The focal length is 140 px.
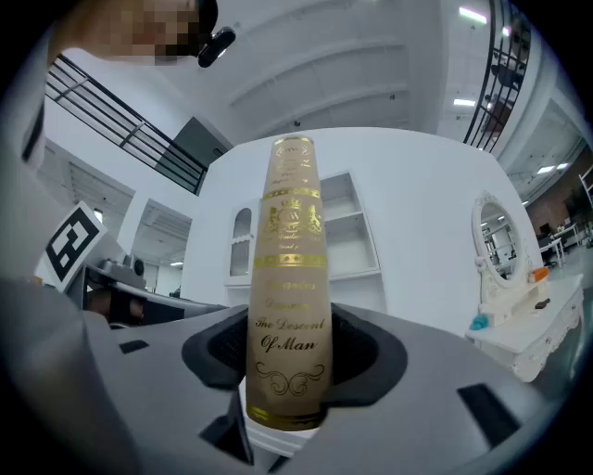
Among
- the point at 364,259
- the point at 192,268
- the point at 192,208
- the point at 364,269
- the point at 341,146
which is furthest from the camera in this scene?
the point at 192,208

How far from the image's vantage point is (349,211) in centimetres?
97.0

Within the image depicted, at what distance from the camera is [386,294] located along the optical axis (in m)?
0.531

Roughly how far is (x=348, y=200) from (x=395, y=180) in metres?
0.414

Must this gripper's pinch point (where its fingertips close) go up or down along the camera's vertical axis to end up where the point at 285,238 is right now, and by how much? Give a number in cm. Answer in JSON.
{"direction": "up", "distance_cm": 5.1}

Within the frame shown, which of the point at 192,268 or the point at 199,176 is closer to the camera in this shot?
the point at 192,268

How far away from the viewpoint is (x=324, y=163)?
1.243m

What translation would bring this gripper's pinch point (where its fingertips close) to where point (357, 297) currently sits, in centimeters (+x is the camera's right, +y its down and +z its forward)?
(38.8, 32.9, 67.2)

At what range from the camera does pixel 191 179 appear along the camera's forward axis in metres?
2.330

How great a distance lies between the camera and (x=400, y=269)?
71.4cm

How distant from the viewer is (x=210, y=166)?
2541 millimetres

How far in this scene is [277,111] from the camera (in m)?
3.038

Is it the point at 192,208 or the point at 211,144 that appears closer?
the point at 192,208

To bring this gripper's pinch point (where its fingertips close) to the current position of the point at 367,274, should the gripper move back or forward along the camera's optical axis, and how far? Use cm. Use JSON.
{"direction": "forward", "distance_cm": 49.2}

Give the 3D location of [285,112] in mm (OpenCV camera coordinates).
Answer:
(-257, -3346, 3088)

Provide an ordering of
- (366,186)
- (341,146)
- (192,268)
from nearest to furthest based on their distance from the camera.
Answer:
(366,186) → (341,146) → (192,268)

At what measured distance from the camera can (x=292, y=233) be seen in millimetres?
98

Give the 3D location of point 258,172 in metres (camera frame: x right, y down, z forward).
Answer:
(-0.465, -0.791, 1.630)

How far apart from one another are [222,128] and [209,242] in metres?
3.041

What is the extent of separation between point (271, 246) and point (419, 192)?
1.202 m

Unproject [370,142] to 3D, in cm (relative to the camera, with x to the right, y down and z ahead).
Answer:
(73.5, -91.3, 112.8)

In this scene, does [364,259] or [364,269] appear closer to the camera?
[364,269]

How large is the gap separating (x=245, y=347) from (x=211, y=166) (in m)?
3.354

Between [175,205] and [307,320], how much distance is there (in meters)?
2.423

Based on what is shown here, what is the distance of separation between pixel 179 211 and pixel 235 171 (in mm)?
1045

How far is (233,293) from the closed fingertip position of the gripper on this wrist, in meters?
0.973

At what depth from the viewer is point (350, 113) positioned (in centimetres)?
293.1
